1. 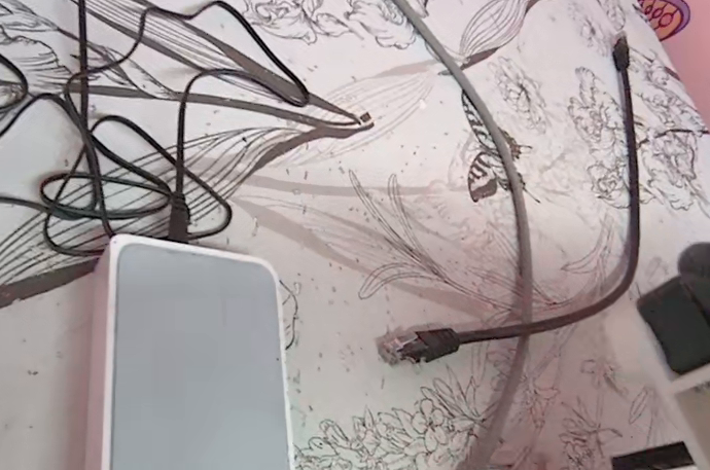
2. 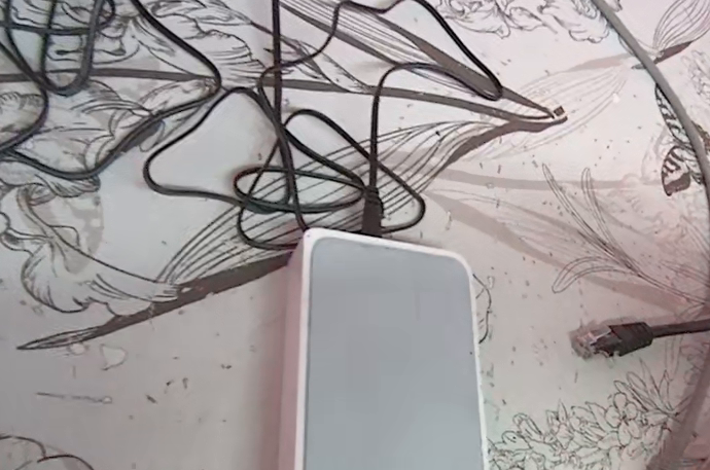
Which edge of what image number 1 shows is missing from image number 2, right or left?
right

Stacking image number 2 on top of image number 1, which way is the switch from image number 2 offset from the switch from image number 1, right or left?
right

